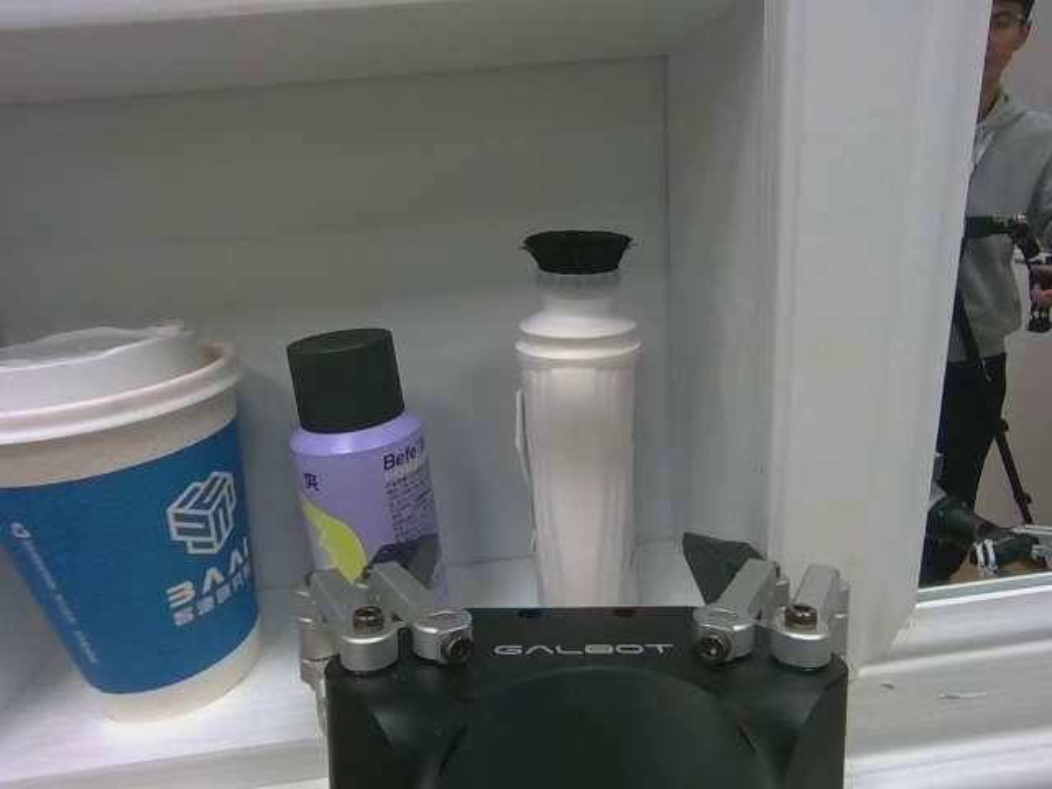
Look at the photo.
### Quick one: depth of the black cap @ (346, 370) (mm)? Leave out the unit.
203

### In the real world, how wide is the black cap @ (346, 370) (mm)? Leave out the unit.
33

